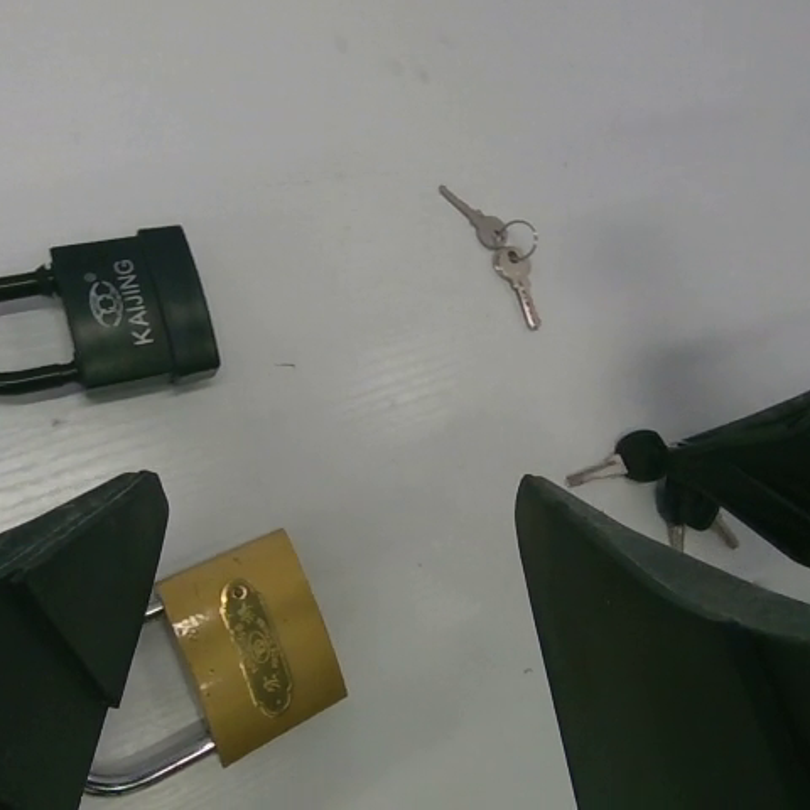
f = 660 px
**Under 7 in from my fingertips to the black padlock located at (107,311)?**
Yes.

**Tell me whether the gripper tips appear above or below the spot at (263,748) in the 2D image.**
Above.

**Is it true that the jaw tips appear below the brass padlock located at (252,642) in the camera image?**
No.

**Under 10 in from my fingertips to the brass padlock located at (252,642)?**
Yes.

